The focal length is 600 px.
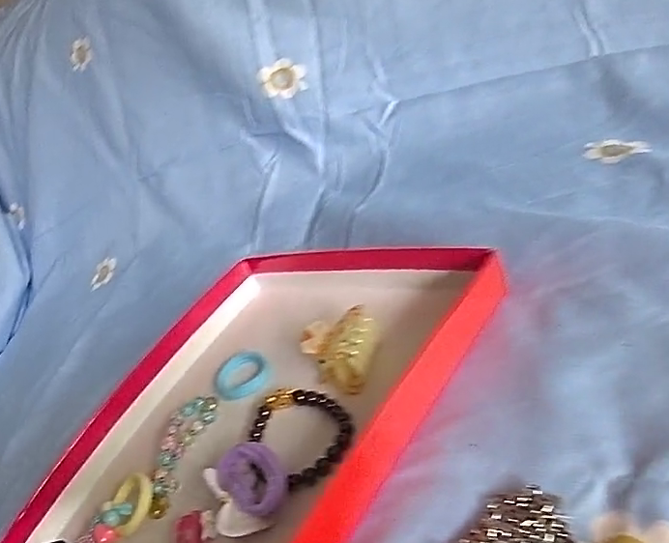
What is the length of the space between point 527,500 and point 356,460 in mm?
68

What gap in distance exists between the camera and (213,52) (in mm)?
602

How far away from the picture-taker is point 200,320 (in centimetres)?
41.8

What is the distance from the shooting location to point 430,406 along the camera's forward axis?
0.26m

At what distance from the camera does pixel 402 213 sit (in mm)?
424

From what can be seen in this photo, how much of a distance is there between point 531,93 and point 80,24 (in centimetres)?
57.4

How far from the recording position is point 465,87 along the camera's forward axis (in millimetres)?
504

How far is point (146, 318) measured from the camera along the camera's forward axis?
1.807 ft

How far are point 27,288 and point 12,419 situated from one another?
345 mm

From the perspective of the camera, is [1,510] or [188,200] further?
[188,200]

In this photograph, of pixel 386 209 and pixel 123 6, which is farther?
pixel 123 6

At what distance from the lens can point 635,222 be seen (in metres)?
0.30

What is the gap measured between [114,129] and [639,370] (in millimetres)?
672

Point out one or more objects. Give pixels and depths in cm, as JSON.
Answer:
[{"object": "tray", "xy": [351, 519], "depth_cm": 21.8}, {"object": "bedsheet", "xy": [641, 123], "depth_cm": 39.0}]

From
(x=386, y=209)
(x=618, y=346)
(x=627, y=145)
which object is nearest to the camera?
(x=618, y=346)

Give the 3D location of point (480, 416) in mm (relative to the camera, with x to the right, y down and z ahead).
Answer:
(63, 62, 243)

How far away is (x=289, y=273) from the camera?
1.392ft

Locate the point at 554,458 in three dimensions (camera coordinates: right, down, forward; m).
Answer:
(0.083, 0.070, 0.206)
